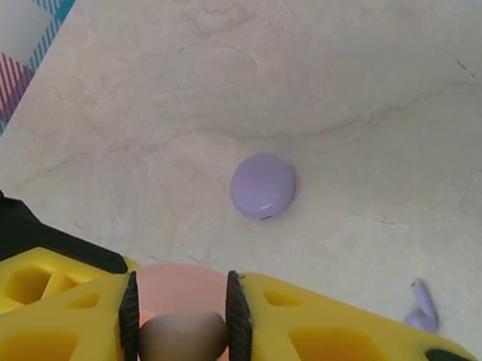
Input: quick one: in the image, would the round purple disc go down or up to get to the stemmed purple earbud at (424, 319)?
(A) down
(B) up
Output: (A)
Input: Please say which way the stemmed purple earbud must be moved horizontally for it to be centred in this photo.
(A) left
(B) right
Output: (A)
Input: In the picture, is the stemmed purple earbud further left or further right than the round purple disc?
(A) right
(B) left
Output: (A)
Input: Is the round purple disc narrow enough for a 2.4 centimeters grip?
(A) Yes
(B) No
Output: (B)
